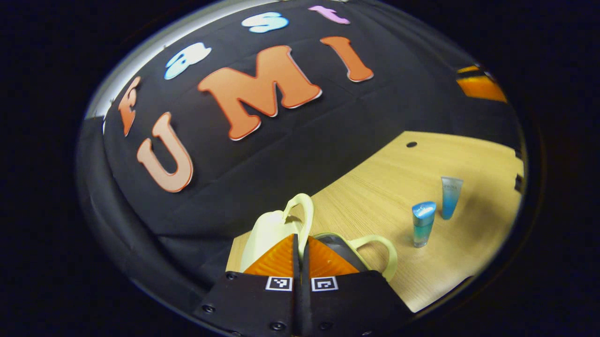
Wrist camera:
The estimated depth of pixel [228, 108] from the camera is 35 cm.
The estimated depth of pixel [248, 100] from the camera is 35 cm.
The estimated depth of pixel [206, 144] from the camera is 36 cm.
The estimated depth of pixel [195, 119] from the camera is 33 cm.
